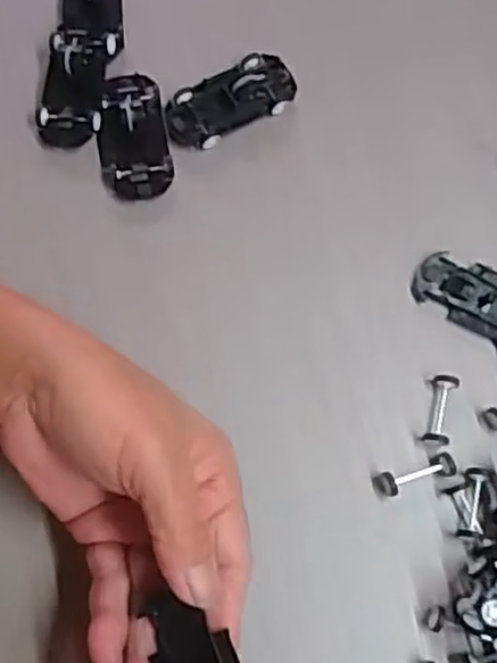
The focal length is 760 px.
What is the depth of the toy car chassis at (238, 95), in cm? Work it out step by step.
Endpoints: (167, 131), (290, 71)
Real span ≈ 6.6 cm
Span in the image = √((290 - 167)² + (131 - 71)²) = 137 px
Depth = focal length × real span / span in the image = 760 × 6.6 / 137 = 36.6 cm
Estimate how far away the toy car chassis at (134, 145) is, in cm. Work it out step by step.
Endpoints: (124, 75), (143, 201)
Real span ≈ 6.1 cm
Span in the image = √((143 - 124)² + (201 - 75)²) = 127 px
Depth = focal length × real span / span in the image = 760 × 6.1 / 127 = 36.5 cm
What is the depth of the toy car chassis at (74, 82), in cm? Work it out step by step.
Endpoints: (84, 32), (62, 150)
Real span ≈ 5.8 cm
Span in the image = √((84 - 62)² + (150 - 32)²) = 120 px
Depth = focal length × real span / span in the image = 760 × 5.8 / 120 = 36.7 cm
